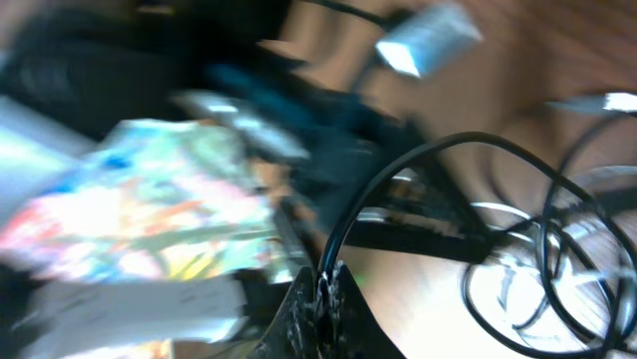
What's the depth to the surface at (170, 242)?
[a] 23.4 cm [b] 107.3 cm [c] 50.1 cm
[b]
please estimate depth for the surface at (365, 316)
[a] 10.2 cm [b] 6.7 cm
[b]
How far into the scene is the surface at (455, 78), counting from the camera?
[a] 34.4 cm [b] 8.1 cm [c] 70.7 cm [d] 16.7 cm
[a]
